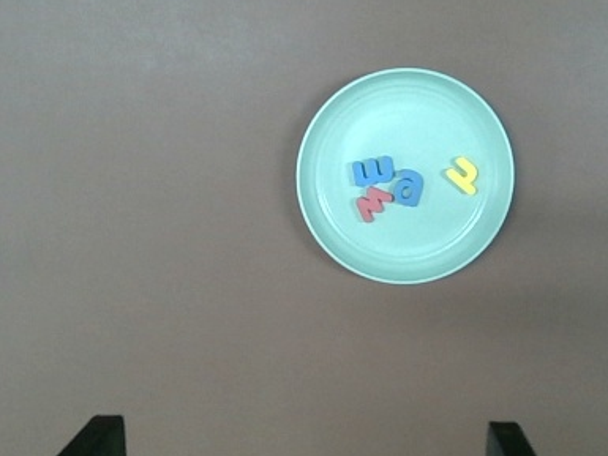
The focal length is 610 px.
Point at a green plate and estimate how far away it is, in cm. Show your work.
Position in the image: (412, 117)
Opposite edges: (297, 175), (514, 175)
Apparent size = 514 - 297 = 217 px
True size ≈ 19.8 cm
Distance = focal length * true size / apparent size = 610 * 19.8 / 217 = 55.7 cm
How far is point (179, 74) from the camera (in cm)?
57.2
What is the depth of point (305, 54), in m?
0.568
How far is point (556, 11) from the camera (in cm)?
55.8
